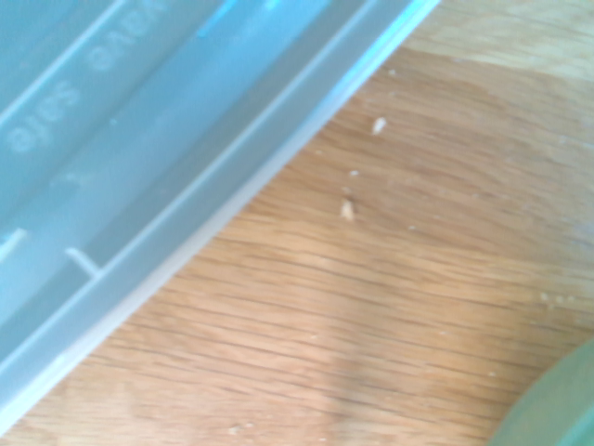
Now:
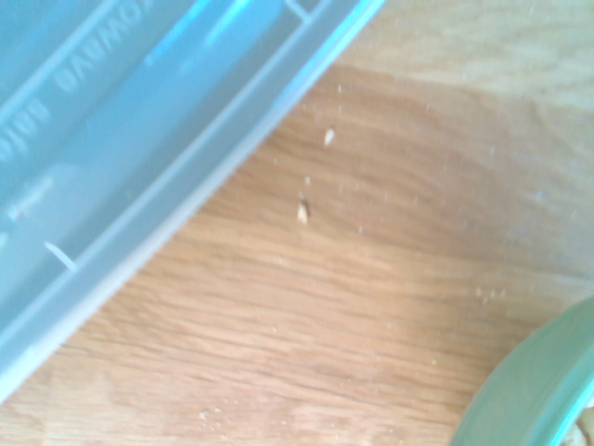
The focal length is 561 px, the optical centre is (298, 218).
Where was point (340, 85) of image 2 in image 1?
[392, 69]
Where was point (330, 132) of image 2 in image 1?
[381, 121]
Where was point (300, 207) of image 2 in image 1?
[344, 203]
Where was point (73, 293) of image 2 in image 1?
[102, 306]
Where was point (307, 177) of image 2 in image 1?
[353, 170]
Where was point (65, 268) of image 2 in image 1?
[89, 277]
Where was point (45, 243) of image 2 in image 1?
[67, 250]
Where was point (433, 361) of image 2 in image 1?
[490, 375]
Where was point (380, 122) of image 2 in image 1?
[437, 107]
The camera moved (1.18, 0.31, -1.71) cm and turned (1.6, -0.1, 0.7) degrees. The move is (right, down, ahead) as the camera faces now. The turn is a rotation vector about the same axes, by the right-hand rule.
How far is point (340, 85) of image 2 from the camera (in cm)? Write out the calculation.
In image 1: (392, 69)
Lens distortion: small
Corrected for the turn = (392, 69) rotated by (-1.6, 0.1, -0.7) degrees = (391, 84)
Disparity in x = 391 - 340 = 51 px
Pixels from centre = 391 - 298 = 93 px
Depth = (focal length × move right - pixels from centre × move ahead) / disparity = (561 × 1.18 - 93 × (-1.71)) / 51 = (661.98 - (-159.03)) / 51 = 821.01 / 51 = 16.1 cm
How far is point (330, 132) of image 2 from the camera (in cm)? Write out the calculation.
In image 1: (381, 121)
Lens distortion: small
Corrected for the turn = (381, 121) rotated by (-1.6, 0.1, -0.7) degrees = (381, 136)
Disparity in x = 381 - 330 = 51 px
Pixels from centre = 381 - 298 = 83 px
Depth = (focal length × move right - pixels from centre × move ahead) / disparity = (561 × 1.18 - 83 × (-1.71)) / 51 = (661.98 - (-141.93)) / 51 = 803.91 / 51 = 15.8 cm
